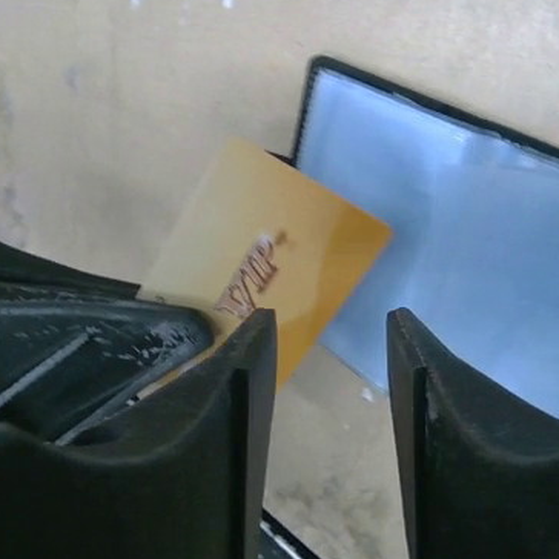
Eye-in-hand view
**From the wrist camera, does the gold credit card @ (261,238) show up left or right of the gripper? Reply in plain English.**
To reach the gold credit card @ (261,238), the hand has to go left.

